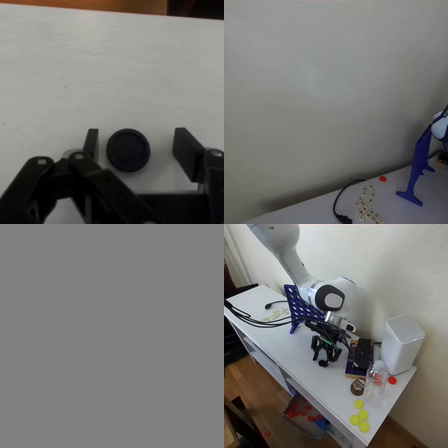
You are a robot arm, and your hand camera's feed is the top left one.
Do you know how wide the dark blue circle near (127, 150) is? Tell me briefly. Probably around 31 millimetres.
